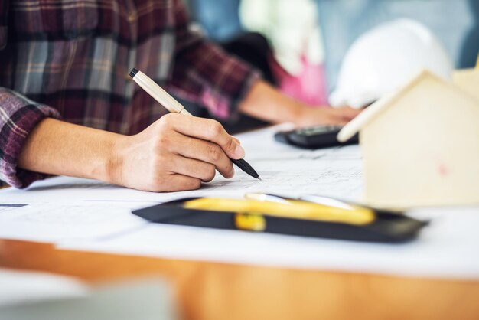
Operator: For my depth test, please say which of the black calculator and the white hard hat is the farther object.
1) the white hard hat
2) the black calculator
Robot: 1) the white hard hat
Operator: Need depth of the spot at pixel (285, 246) from the camera.
1) 55.3 cm
2) 36.4 cm
3) 24.0 cm
Robot: 1) 55.3 cm
Operator: Along the viewing direction, how far away is the spot at pixel (122, 40)?
1) 114.4 cm
2) 386.8 cm
3) 210.3 cm
Robot: 1) 114.4 cm
Operator: If I'm looking through this camera, how far away is the spot at pixel (186, 122)?
1) 47.9 cm
2) 116.0 cm
3) 74.6 cm
4) 30.8 cm
Robot: 3) 74.6 cm
